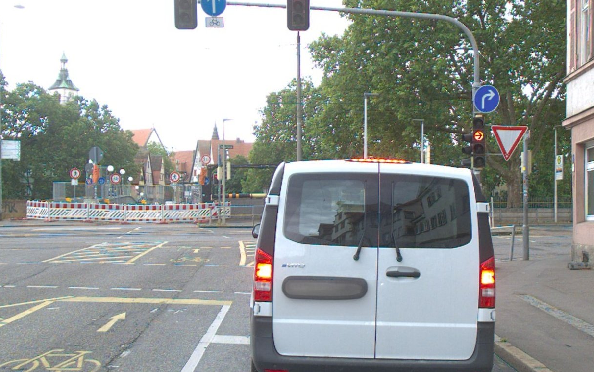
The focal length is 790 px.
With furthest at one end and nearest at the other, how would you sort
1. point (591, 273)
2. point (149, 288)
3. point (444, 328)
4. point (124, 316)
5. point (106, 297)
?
point (591, 273) > point (149, 288) > point (106, 297) > point (124, 316) > point (444, 328)

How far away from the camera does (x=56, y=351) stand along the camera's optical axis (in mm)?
8388

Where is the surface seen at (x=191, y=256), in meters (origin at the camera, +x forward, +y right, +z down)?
(20.63, -2.72, 1.75)

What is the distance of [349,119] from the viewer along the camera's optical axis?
162ft

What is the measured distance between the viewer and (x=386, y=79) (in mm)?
42175

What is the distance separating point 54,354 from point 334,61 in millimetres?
37743

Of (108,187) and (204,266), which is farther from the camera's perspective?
(108,187)

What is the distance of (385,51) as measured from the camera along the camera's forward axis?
41728 mm

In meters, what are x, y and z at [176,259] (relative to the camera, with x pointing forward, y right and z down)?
(20.06, -3.03, 1.76)

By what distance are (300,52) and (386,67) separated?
6209 millimetres

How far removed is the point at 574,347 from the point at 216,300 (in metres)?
6.05

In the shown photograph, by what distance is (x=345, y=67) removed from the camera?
44.8 metres

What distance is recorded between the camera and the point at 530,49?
51.9m

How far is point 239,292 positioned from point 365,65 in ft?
104

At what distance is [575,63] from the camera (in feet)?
62.0

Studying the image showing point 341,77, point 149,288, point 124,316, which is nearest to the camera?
point 124,316

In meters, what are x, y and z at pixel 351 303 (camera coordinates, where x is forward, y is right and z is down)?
(5.63, 0.39, 0.80)

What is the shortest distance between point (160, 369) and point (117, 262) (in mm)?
11484

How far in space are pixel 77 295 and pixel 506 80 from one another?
34.6 m

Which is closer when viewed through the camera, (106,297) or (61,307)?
(61,307)

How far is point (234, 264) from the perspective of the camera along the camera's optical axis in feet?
62.0

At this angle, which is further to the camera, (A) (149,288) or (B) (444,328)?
(A) (149,288)

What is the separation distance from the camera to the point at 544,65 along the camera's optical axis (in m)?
49.3
